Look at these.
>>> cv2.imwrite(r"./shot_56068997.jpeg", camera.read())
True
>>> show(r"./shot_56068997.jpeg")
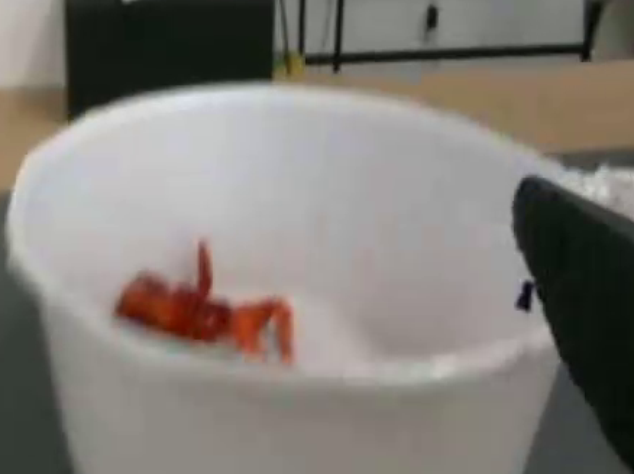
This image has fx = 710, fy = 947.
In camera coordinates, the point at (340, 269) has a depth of 38 cm.
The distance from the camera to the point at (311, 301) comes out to 38 cm.
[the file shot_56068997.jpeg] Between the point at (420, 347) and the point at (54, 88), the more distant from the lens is the point at (54, 88).
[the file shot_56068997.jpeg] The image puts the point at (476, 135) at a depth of 35 cm.
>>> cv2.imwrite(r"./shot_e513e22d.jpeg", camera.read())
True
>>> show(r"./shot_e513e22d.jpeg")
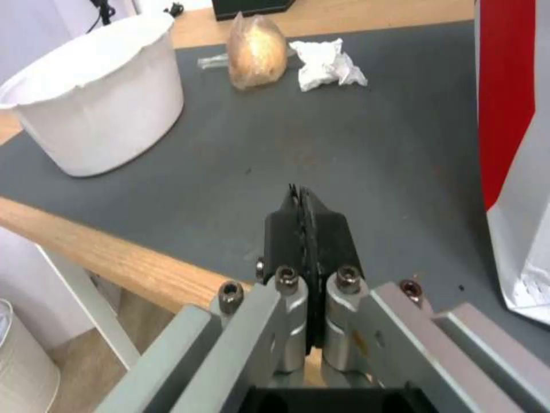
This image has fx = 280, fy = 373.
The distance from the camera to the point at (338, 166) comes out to 28 cm.
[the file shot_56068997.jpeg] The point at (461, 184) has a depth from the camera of 35 cm.
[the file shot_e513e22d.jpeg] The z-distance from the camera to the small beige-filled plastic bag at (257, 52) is 40 cm.
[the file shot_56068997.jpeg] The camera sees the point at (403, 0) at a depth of 322 cm.
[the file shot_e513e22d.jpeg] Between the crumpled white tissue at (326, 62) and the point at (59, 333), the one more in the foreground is the crumpled white tissue at (326, 62).
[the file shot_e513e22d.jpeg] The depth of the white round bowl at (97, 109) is 32 cm.
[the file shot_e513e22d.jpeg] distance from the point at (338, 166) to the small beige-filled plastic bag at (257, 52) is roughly 21 cm
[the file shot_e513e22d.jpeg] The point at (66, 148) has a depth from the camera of 34 cm.
